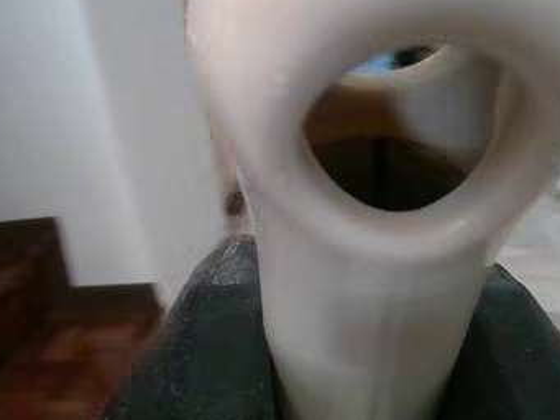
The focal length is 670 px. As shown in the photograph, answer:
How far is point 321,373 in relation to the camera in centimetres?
6.5

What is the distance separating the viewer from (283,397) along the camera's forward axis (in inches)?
2.77

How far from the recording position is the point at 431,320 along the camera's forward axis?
0.060m

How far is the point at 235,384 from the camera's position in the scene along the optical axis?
63mm

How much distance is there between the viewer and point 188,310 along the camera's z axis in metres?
0.071

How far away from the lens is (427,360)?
0.211 ft

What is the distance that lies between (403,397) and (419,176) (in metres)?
0.023

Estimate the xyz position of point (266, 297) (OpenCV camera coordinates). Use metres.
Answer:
(-0.001, 0.008, 0.064)

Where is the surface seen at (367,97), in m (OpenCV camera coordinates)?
(0.008, -0.010, 0.062)

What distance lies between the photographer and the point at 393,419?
0.070 m

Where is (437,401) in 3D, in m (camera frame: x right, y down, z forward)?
(0.017, 0.021, 0.073)

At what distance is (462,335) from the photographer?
0.216 feet

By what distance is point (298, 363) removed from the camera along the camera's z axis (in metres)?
0.065

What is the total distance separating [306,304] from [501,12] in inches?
1.17
